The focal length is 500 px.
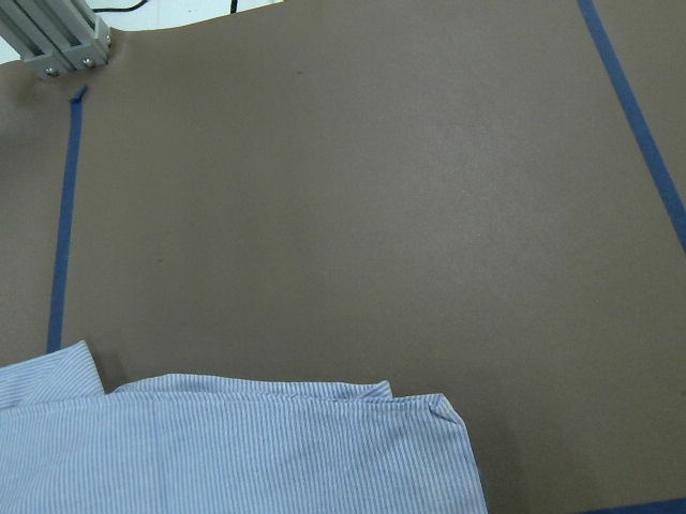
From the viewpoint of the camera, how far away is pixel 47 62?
1.309ft

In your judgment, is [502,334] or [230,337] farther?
[230,337]

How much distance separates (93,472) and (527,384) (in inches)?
9.79

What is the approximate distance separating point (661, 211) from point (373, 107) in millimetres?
196

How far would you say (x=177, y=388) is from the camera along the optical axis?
294 millimetres

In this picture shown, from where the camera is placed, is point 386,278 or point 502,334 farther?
point 386,278

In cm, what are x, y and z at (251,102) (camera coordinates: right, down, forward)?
(-7.0, -11.6, 37.5)

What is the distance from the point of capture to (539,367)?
0.27m

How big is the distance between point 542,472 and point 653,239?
0.15 meters

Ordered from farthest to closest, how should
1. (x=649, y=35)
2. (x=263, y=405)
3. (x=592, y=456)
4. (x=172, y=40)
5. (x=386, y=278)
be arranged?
(x=172, y=40), (x=649, y=35), (x=386, y=278), (x=263, y=405), (x=592, y=456)

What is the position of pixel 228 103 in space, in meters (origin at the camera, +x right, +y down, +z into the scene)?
(-0.088, -0.116, 0.378)

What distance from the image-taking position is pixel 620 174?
0.31 metres

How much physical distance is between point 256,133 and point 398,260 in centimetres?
14.6

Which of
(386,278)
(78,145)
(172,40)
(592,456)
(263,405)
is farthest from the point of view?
(172,40)

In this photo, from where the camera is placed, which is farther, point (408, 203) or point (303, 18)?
point (303, 18)

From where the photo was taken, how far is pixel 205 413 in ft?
0.94

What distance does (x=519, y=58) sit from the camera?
35.2 centimetres

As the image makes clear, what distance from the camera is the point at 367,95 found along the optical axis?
360mm

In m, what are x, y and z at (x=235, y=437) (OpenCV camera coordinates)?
(-0.061, 0.103, 0.280)

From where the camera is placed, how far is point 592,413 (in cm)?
25.9

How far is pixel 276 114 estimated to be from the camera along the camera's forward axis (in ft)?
1.20

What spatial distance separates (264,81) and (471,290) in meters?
0.22

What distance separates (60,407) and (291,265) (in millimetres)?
164
